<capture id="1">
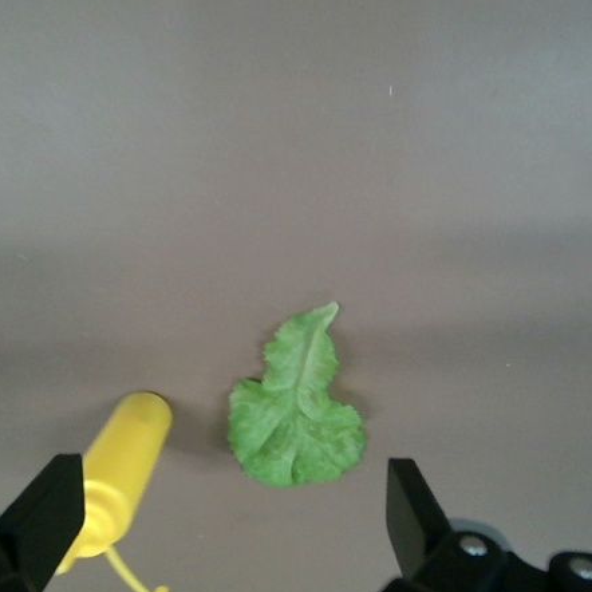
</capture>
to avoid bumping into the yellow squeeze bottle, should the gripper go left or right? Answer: Right.
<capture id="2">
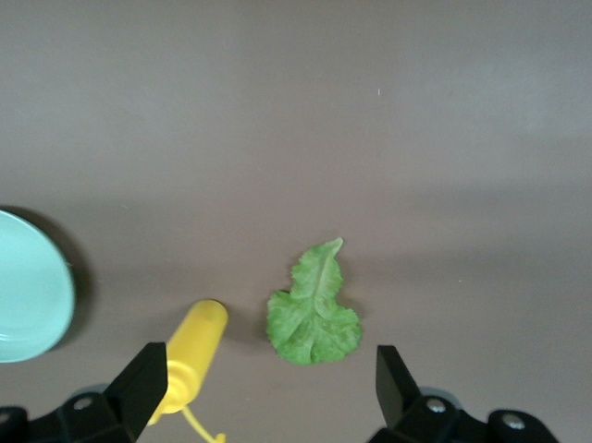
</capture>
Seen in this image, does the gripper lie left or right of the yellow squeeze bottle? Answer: Right.
